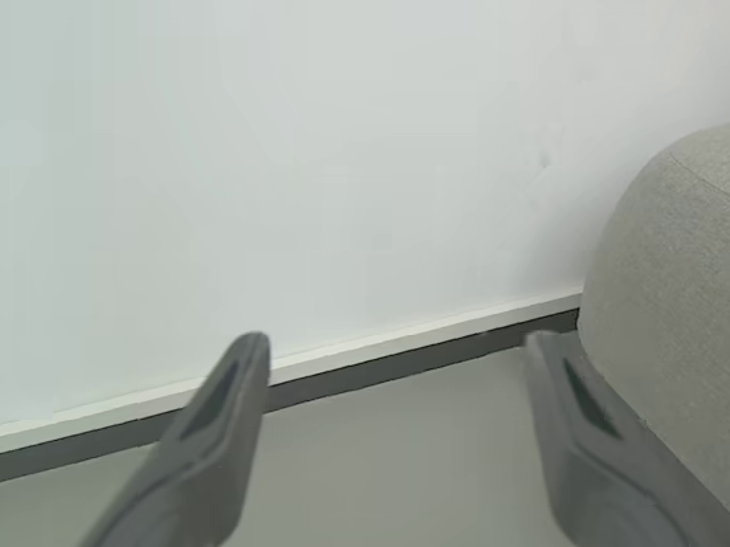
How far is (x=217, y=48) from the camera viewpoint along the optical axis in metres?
0.514

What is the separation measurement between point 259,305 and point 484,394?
287 mm

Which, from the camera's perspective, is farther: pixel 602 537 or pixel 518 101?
pixel 518 101

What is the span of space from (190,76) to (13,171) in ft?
0.502

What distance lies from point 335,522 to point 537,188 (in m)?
0.406

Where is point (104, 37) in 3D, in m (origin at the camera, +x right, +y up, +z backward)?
(-0.187, 0.170, -0.483)

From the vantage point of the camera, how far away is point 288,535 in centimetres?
59.3

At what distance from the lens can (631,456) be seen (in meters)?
0.084

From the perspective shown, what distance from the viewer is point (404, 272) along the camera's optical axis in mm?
687

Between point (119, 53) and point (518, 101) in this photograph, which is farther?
point (518, 101)

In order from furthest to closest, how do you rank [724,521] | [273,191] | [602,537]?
[273,191] > [724,521] > [602,537]

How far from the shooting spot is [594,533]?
3.25 inches

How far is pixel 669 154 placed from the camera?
21.66 inches

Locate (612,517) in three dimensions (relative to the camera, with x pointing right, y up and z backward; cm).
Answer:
(3.2, -3.2, -7.9)

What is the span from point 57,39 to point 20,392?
0.320 meters

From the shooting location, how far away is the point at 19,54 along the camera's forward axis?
0.470m

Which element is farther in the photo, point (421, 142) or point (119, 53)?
point (421, 142)

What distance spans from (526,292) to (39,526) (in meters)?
0.575

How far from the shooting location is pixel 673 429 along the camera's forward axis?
0.527 m

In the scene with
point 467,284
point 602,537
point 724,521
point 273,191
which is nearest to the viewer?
point 602,537

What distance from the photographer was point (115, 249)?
1.850 ft

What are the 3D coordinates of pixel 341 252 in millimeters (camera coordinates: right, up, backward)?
(-22, 20, -647)

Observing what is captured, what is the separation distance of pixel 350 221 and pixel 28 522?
1.382 ft
